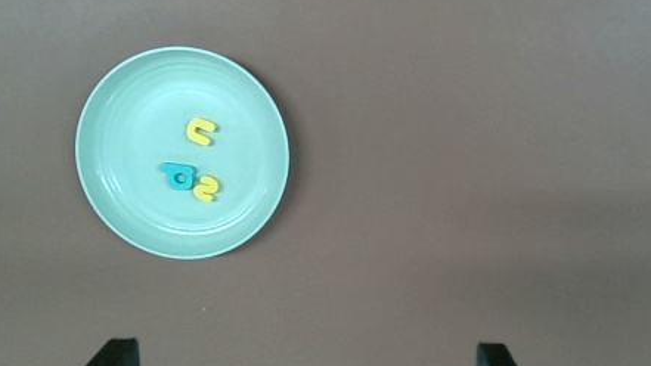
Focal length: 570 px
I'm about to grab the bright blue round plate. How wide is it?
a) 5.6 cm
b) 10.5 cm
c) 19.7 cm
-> c)
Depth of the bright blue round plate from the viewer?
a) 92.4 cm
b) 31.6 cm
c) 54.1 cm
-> c)
